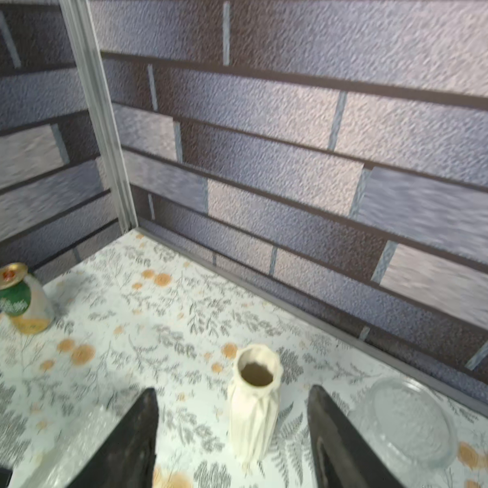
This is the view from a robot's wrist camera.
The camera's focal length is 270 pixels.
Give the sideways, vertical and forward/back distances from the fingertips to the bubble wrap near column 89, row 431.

0.201 metres to the left, then 0.304 metres down, then 0.172 metres forward

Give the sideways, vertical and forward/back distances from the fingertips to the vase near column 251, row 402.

0.022 metres to the right, then 0.175 metres down, then 0.125 metres forward

